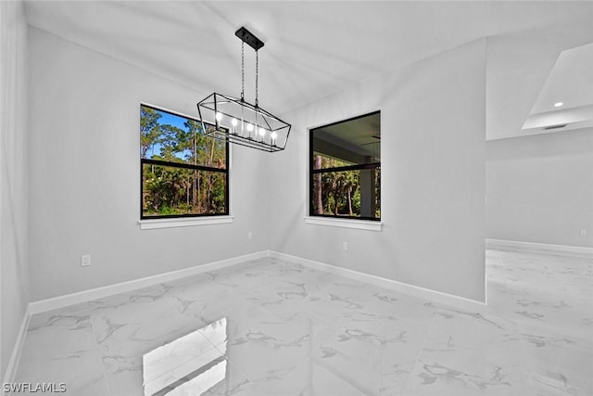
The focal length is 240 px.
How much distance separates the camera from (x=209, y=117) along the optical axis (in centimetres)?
358

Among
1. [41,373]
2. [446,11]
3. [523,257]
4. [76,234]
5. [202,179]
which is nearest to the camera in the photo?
[41,373]

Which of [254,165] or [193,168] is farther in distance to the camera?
[254,165]

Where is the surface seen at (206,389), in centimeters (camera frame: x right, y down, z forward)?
(-51, 108, 137)

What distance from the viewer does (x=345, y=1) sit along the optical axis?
1950mm

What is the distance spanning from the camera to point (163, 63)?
2.82m

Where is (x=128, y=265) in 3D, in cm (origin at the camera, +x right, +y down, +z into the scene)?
(-193, 78, 279)

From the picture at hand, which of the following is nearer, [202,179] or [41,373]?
[41,373]

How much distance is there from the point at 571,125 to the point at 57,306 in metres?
8.32

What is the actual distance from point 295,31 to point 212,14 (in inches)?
29.0

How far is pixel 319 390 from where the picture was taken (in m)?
1.38

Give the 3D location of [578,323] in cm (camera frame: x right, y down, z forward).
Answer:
(245, 109, 211)

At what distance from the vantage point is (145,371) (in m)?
1.50

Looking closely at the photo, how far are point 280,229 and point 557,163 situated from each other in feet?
19.5

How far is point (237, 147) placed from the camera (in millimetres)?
3957

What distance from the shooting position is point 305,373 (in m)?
1.51

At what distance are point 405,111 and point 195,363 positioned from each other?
3.12m

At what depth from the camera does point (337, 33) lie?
7.62 feet

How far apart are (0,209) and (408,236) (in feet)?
10.8

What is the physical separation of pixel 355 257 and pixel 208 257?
210 centimetres

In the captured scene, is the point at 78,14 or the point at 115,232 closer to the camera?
the point at 78,14

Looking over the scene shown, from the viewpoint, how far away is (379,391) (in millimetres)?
1365

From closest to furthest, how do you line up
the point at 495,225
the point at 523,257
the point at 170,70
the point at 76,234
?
the point at 76,234 → the point at 170,70 → the point at 523,257 → the point at 495,225
